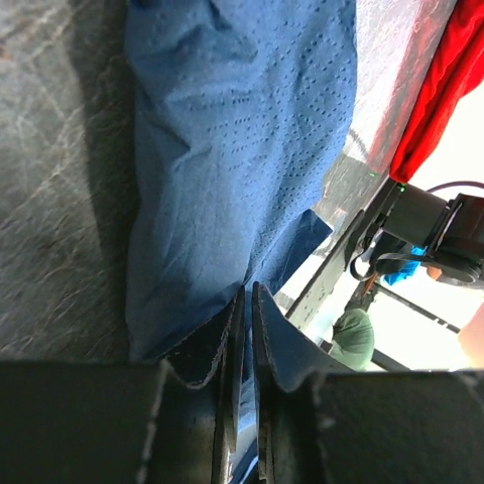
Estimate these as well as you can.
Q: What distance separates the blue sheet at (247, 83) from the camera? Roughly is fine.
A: 0.08 metres
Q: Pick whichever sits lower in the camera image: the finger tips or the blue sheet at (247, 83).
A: the finger tips
